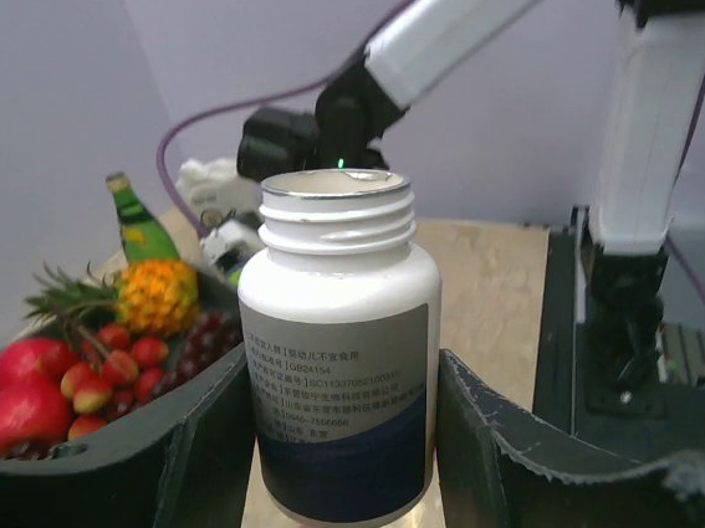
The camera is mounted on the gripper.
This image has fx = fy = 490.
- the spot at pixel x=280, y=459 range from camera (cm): 11.8
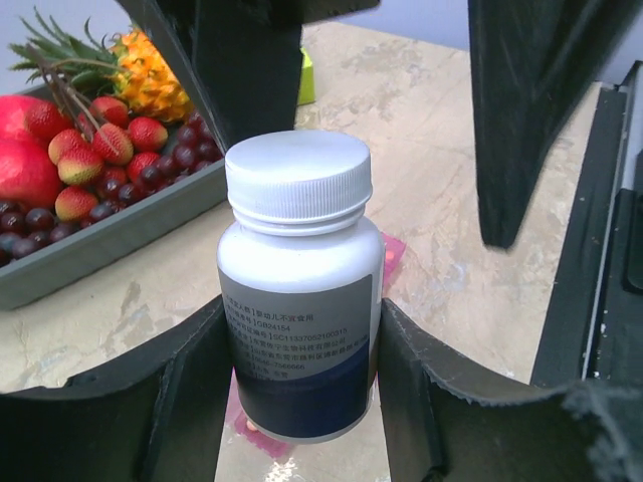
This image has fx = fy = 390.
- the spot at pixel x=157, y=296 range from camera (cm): 34.8
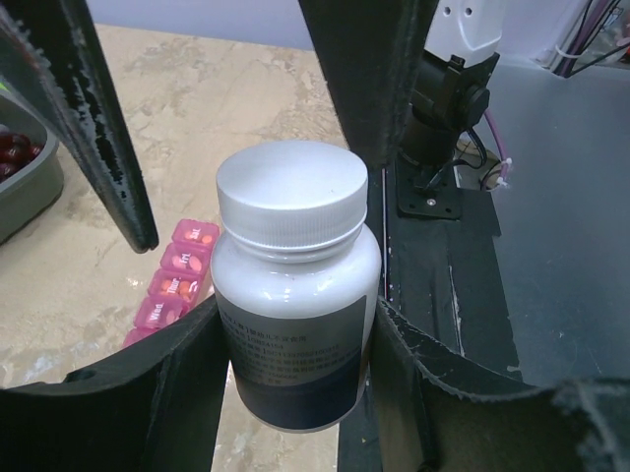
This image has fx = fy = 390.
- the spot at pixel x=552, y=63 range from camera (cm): 62.2
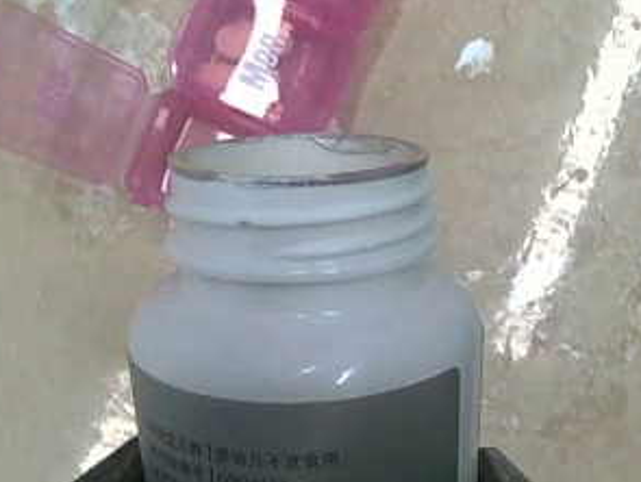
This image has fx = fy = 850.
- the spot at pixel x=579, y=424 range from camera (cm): 21.8
